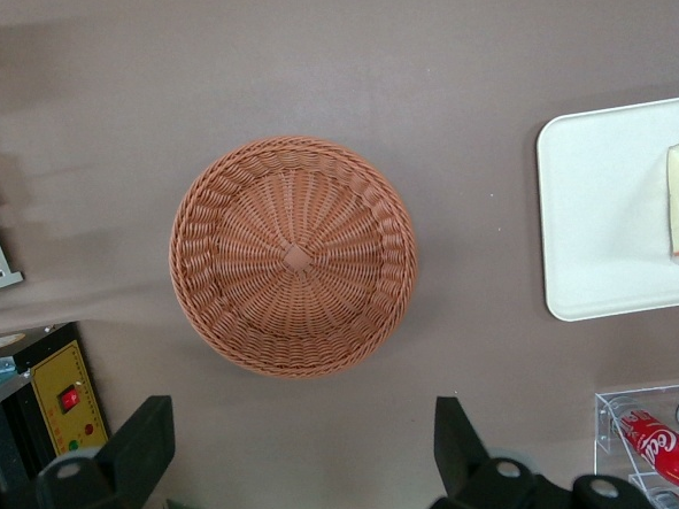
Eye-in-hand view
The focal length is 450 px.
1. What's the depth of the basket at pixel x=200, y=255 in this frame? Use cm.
55cm.
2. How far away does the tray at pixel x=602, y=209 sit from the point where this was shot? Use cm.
The tray at pixel x=602, y=209 sits about 57cm away.
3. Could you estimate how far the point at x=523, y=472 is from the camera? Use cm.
Close to 10cm.
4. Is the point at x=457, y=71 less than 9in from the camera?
No
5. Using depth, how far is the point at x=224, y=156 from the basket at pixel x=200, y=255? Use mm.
Looks like 130mm.
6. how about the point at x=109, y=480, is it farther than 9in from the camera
No
